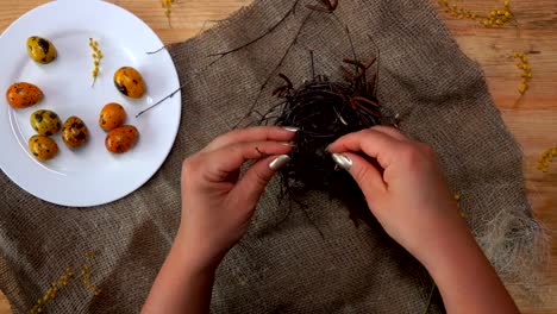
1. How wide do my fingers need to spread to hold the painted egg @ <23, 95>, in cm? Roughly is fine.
2
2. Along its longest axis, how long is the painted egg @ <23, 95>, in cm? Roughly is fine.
3
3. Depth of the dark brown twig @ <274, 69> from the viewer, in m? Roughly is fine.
0.83
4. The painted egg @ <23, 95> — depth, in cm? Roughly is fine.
80
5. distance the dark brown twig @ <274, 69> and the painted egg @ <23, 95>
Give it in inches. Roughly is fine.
9
